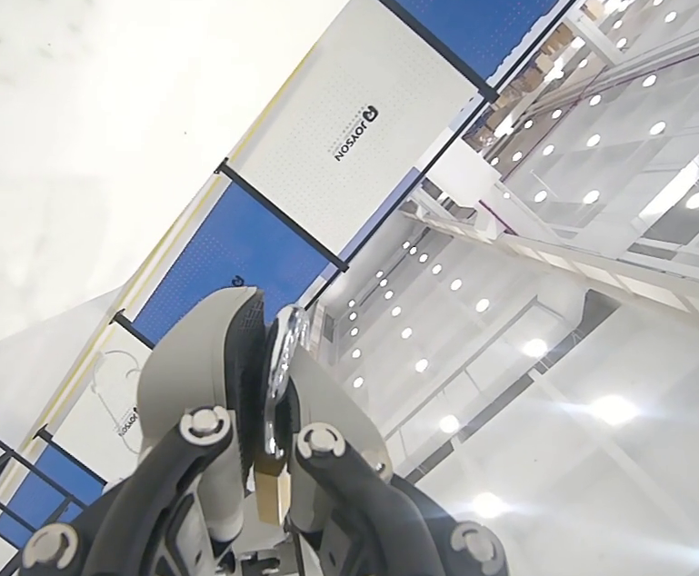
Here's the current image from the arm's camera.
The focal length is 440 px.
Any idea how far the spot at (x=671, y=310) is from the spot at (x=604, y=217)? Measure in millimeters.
2291
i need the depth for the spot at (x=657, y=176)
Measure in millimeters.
8601
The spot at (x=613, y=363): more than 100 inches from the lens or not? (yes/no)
Yes
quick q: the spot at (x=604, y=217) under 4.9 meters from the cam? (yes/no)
No
